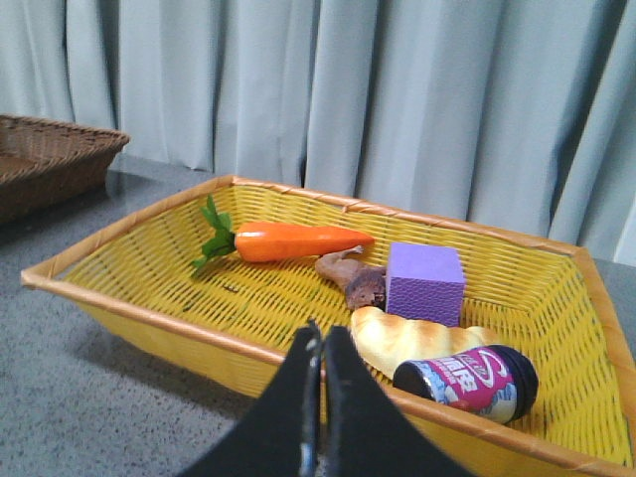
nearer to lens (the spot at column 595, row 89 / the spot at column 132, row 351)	the spot at column 132, row 351
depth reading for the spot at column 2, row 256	47.8 cm
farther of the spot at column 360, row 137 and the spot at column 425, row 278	the spot at column 360, row 137
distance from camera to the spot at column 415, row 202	68.3 cm
